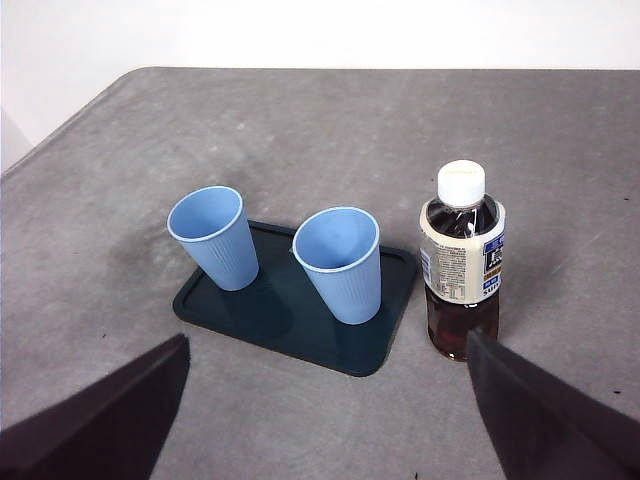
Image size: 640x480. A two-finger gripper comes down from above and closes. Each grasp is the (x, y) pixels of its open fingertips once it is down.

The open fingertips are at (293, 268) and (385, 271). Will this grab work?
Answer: Yes

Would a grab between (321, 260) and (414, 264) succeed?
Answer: No

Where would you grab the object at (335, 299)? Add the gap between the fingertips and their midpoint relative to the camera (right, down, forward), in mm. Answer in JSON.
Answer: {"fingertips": [[295, 268], [385, 244]], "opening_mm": 90, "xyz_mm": [12, 17, 438]}

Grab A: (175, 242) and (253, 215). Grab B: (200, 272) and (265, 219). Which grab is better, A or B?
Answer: A

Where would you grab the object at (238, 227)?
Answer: [[176, 248], [250, 210]]

